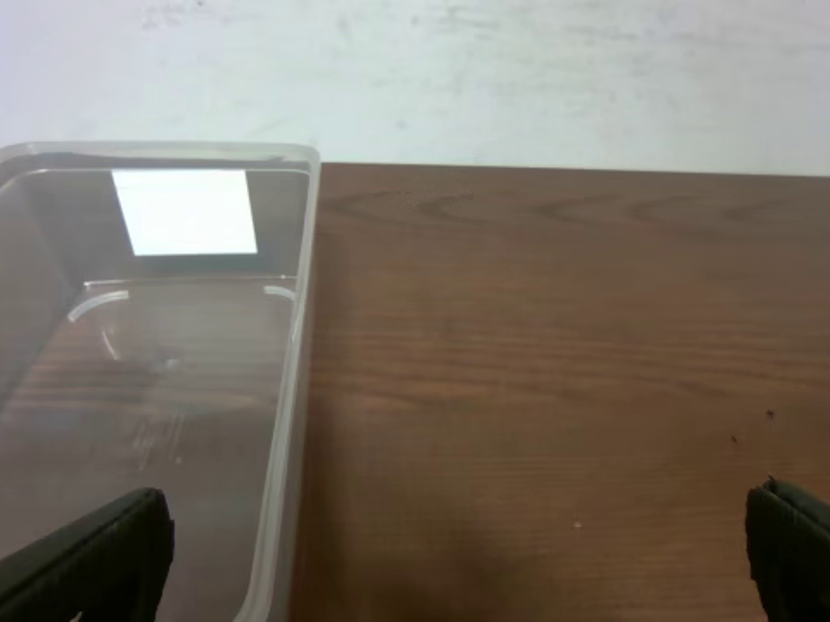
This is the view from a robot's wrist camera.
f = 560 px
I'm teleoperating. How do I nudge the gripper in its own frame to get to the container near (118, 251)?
24.5 cm left; 5.8 cm down; 28.7 cm forward
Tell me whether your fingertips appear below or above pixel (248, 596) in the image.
above
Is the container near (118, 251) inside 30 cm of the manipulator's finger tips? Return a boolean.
false
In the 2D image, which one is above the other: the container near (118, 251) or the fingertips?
the container near (118, 251)
